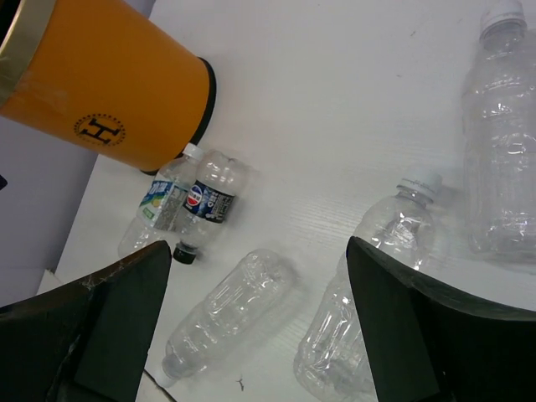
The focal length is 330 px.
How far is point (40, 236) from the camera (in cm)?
73.1
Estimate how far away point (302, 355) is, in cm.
29.0
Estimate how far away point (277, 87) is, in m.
0.461
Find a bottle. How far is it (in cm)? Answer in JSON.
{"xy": [159, 208], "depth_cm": 45.2}
